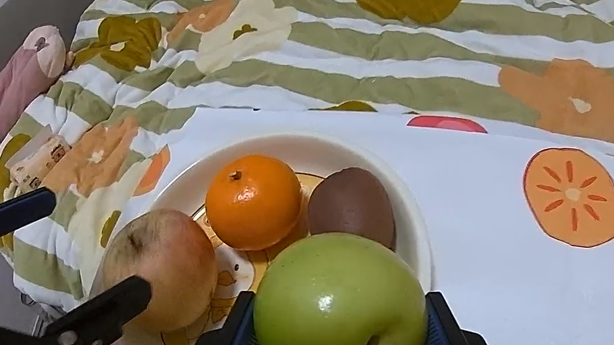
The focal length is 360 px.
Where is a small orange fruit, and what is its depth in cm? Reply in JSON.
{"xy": [254, 198], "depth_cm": 19.7}
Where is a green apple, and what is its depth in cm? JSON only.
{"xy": [341, 309], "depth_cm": 8.8}
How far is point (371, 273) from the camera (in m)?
0.095
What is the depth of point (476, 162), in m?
0.243
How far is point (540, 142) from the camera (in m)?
0.245
